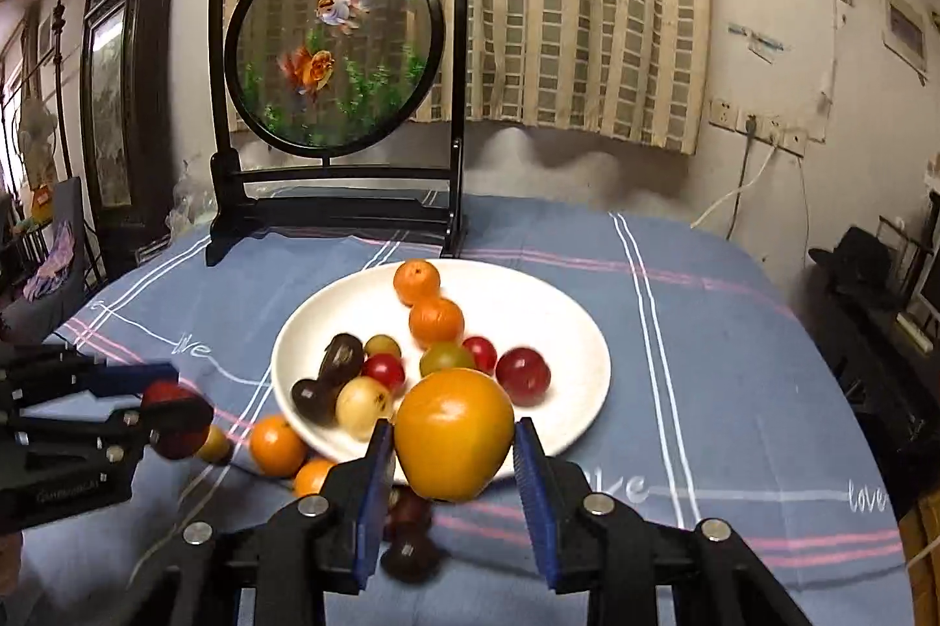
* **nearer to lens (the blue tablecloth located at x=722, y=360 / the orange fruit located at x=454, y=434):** orange fruit
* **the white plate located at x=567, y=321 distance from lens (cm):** 33.4
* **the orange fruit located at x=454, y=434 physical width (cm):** 3.6
